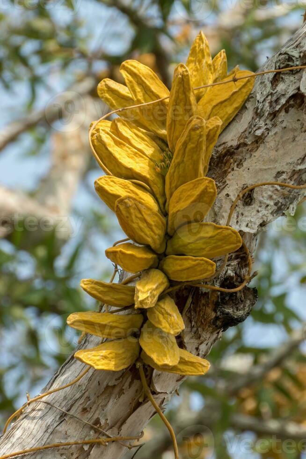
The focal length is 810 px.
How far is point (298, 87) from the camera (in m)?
0.65
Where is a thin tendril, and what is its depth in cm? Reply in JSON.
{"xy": [44, 395], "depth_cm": 63.7}
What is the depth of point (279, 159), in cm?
65.9
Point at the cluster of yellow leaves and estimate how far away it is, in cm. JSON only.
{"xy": [159, 205], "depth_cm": 65.3}
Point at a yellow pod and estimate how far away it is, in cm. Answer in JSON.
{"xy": [187, 156], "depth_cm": 62.4}
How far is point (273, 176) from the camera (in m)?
0.66
